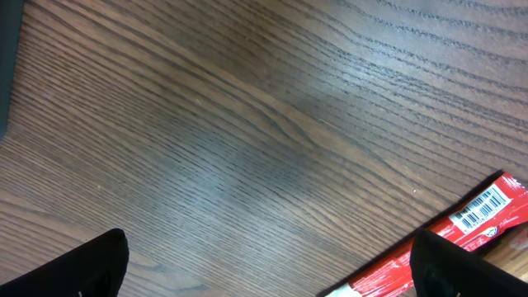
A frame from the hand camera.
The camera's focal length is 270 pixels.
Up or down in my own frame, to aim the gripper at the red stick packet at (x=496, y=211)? For pointing at the red stick packet at (x=496, y=211), the required vertical shift in the end effector's frame is down.
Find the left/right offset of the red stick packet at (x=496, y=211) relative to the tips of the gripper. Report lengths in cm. 14.6 cm to the right to line up with the red stick packet at (x=496, y=211).
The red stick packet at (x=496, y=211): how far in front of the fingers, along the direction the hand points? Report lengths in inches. About 2.4 in along the axis.
